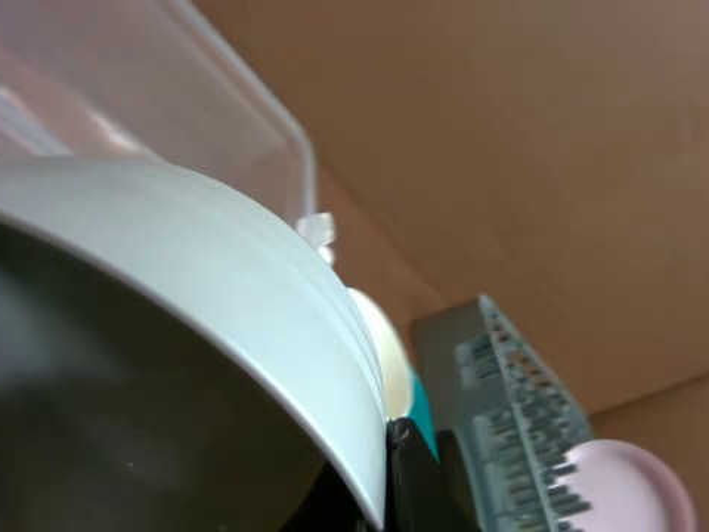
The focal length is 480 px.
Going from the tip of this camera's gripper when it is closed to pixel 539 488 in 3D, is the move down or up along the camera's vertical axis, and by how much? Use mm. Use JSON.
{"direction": "down", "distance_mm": 182}

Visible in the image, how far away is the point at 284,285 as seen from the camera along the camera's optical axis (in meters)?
0.079

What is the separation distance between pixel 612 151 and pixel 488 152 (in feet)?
0.583

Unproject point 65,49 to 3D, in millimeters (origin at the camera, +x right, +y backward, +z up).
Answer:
(-181, -310, 136)

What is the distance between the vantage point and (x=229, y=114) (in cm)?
34.3

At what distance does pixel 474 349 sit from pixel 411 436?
1.673 ft

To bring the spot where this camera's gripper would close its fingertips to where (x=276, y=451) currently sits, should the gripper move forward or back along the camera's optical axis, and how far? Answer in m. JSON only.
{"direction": "forward", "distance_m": 0.026}

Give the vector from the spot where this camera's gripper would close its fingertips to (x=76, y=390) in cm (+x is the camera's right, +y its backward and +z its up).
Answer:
(-7.3, -2.7, 0.3)

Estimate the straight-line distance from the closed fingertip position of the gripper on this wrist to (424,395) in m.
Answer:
0.477

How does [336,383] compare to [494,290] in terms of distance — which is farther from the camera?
[494,290]

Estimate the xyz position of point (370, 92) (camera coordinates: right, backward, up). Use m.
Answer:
(0.020, -0.594, 0.215)

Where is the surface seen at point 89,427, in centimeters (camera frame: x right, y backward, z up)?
(-6.7, -12.4, -4.1)

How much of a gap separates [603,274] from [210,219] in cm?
86.8

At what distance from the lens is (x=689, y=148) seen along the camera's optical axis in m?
0.650

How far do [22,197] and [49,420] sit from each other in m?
0.080

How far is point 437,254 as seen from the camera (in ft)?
2.553

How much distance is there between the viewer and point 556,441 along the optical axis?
2.404 ft

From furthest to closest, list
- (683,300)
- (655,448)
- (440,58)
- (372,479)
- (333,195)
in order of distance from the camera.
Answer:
(655,448) > (683,300) > (333,195) > (440,58) > (372,479)

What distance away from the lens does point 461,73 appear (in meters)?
0.579

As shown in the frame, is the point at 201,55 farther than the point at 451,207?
No

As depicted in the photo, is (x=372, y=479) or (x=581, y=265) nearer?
(x=372, y=479)

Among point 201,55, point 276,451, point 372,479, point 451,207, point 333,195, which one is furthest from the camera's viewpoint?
point 451,207

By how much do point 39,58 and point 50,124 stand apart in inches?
1.84

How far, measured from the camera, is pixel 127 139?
0.353 metres

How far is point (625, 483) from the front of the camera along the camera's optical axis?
664 mm

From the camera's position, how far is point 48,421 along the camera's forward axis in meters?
0.120

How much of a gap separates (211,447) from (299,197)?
22.2 centimetres
